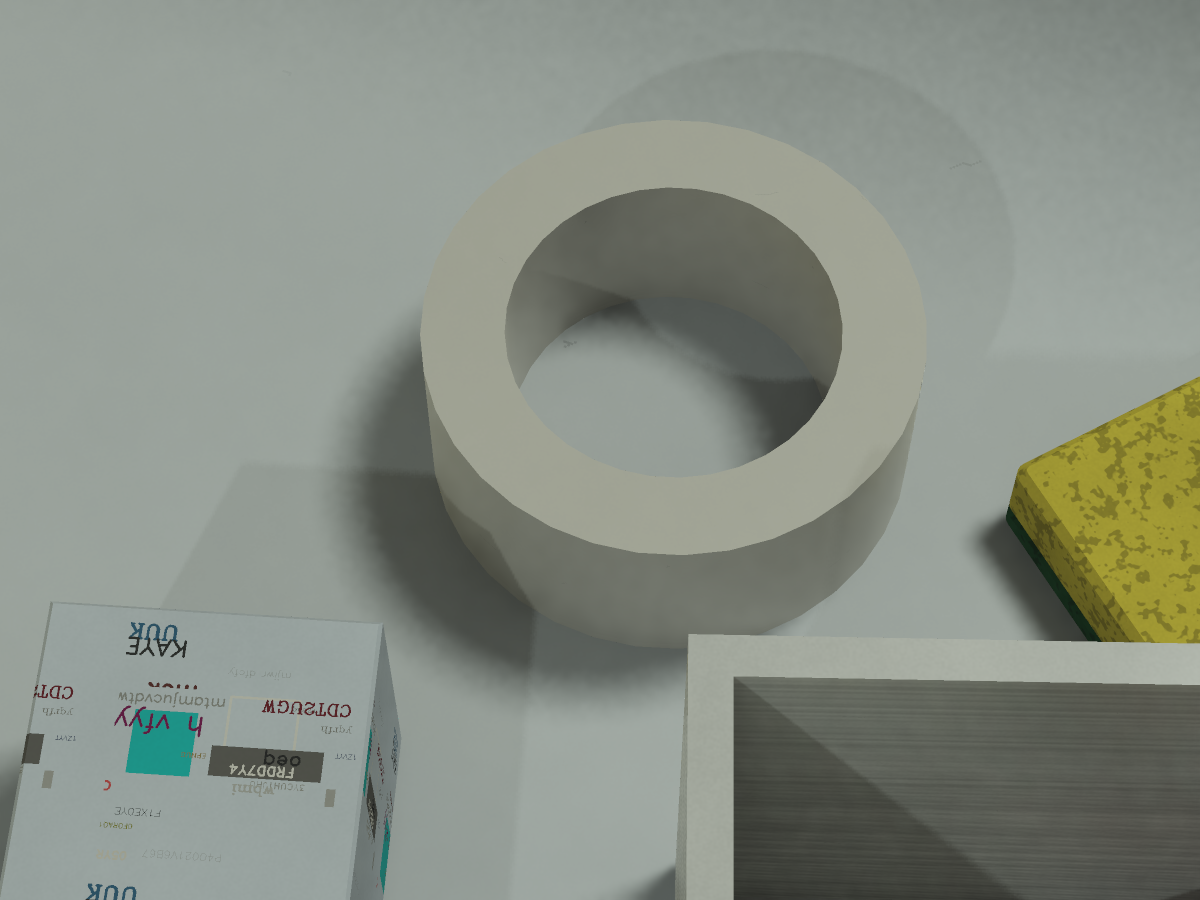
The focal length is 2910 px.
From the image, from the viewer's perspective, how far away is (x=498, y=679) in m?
0.66

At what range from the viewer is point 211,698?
1.948 ft

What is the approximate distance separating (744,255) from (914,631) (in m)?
0.10

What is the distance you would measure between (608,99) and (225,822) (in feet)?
0.80

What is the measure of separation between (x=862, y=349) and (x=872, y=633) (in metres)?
0.07

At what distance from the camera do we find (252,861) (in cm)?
57.7

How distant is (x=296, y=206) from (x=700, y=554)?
0.16 meters

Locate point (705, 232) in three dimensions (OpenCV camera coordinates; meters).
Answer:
(0.025, -0.051, 0.686)

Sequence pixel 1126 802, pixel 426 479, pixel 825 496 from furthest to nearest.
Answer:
pixel 426 479, pixel 825 496, pixel 1126 802

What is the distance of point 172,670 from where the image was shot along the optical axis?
1.958 feet

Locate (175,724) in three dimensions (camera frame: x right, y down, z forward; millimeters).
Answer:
(-86, 56, 591)

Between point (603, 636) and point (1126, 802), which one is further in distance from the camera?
point (603, 636)

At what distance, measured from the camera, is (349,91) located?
74.3 cm

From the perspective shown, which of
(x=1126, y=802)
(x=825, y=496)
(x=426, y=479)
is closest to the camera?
(x=1126, y=802)

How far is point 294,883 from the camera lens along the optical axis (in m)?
0.57

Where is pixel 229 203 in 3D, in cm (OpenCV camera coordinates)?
(-9.3, -6.2, 72.7)

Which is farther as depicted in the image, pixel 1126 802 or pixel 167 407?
pixel 167 407

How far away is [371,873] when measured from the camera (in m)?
0.61

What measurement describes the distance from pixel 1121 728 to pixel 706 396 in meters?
0.18

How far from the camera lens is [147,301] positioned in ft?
2.34

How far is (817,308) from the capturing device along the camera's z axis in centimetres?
67.7

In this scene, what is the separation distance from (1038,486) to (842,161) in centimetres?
11.5
